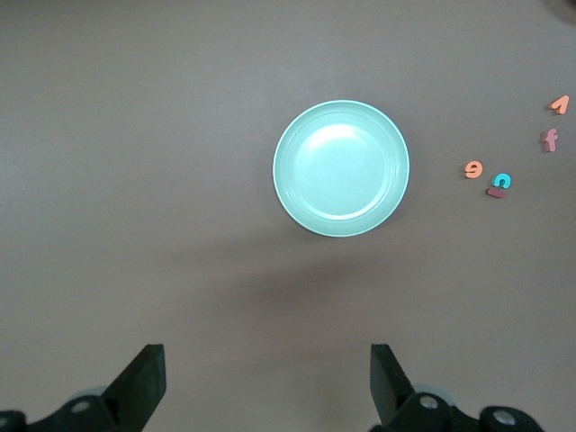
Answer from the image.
Input: Estimate how far from the lens the green plate at pixel (340, 168) is.
Output: 52.5 cm.
Input: Guess how far the surface at (40, 100) is from the lens.
Output: 51.1 cm.
Input: From where the camera sits, does the surface at (409, 412) lie nearer than the surface at (233, 312)?
Output: Yes.
Input: Camera distance of the surface at (343, 73)?
Output: 50.6 cm.
Input: In this picture, how far from the camera is the surface at (237, 256)?
Output: 55.3 cm.
Input: Quick one: depth of the surface at (513, 78)?
Output: 50.7 cm.
Input: Checking: how far is the surface at (200, 51) from my camera right now?
Output: 50.0 cm.
